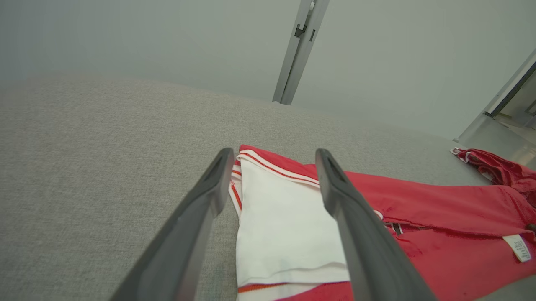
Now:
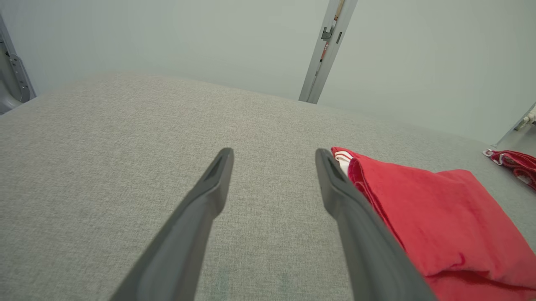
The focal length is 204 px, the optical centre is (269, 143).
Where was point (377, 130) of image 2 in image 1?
[352, 133]
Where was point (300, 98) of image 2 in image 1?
[273, 99]
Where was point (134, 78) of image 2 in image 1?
[82, 80]
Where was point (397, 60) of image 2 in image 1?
[368, 59]
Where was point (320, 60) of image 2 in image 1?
[294, 58]
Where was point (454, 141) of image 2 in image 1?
[424, 141]
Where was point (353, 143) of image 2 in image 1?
[329, 149]
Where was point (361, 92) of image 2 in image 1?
[334, 91]
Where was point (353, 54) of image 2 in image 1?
[326, 53]
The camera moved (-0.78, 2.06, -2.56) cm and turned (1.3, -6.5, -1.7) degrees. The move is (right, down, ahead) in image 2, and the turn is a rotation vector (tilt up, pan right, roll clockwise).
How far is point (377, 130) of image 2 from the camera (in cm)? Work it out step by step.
Same point in image 1: (352, 133)
Lens distortion: small
Without the rotation = (352, 133) rotated by (-1.3, 6.5, 1.7) degrees = (381, 140)
Parallax in y = 140 - 130 = 10 px
Pixels from centre = 140 - 143 = -3 px
Depth = (focal length * move down - pixels from centre * move ahead) / parallax = (204 * 2.06 - (-3) * (-2.56)) / 10 = (420.24 - 7.68) / 10 = 412.56 / 10 = 41.3 cm
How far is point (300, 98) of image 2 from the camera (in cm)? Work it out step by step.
Same point in image 1: (273, 99)
Lens distortion: small
Without the rotation = (273, 99) rotated by (-1.3, 6.5, 1.7) degrees = (297, 104)
Parallax in y = 104 - 98 = 6 px, too small to triangulate
Estimated depth ≈ 76.1 cm
